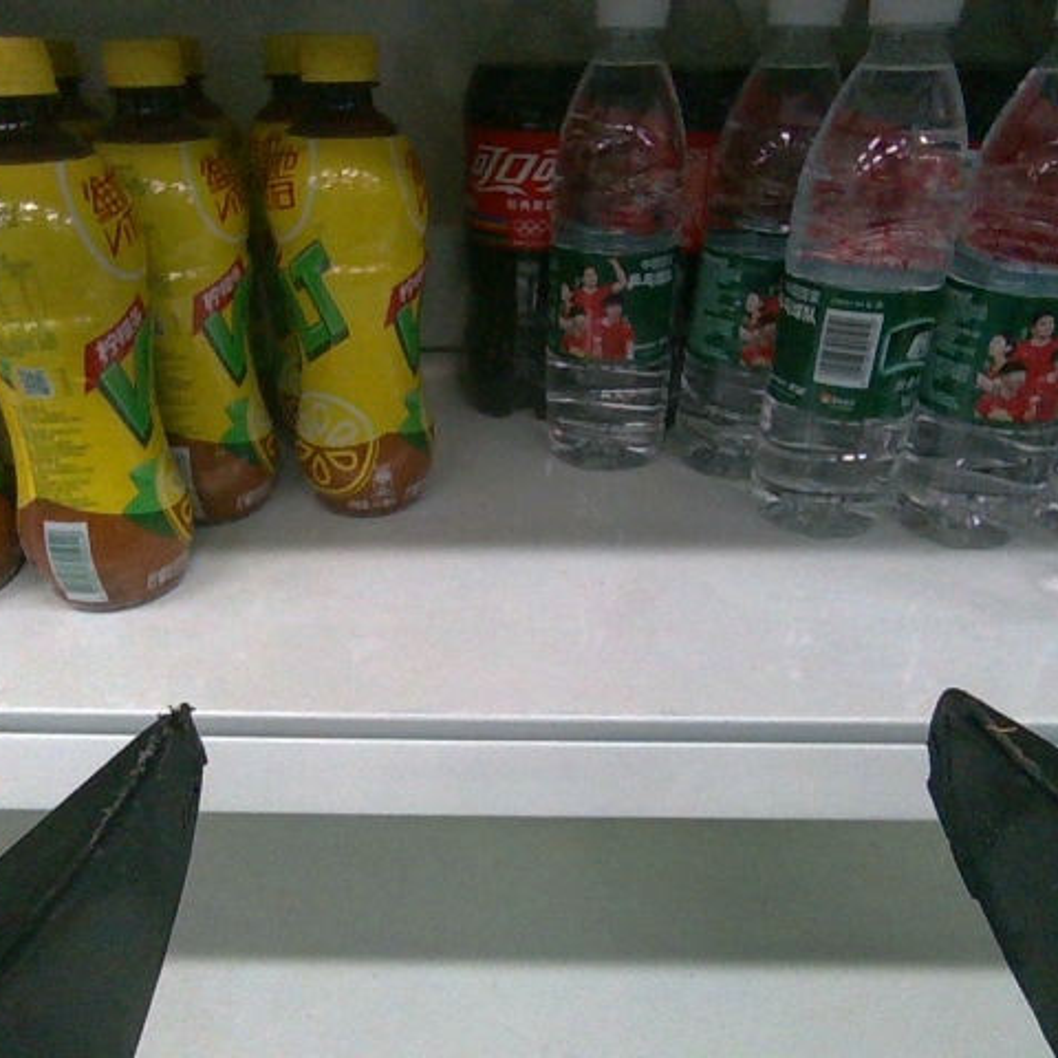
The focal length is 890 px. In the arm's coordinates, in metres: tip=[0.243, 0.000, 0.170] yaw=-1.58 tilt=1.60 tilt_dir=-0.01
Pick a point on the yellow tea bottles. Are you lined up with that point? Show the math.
Yellow tea bottles: at (67, 331)
Where the gripper would land if lowered straight down: below the image
Offset right in the image: about -0.147 m
Offset up in the image: about 0.222 m
Image right, in the arm's axes = (cos(yaw), sin(yaw)) = (cos(-1.58), sin(-1.58)) = (-0.009, -1.000)
Image up, in the arm's axes = (-sin(yaw), cos(yaw)) = (1.000, -0.009)
Move = offset right * image right + offset up * image up = -0.147 * (-0.009, -1.000) + 0.222 * (1.000, -0.009) = (0.223, 0.145) m
Target = tip + move = (0.243, 0.000) + (0.223, 0.145) = (0.466, 0.145) m
Length of the move = sqrt(0.223^2 + 0.145^2) = 0.266 m
Lined up (within 0.02 m)? 0.266 >= 0.02, so no
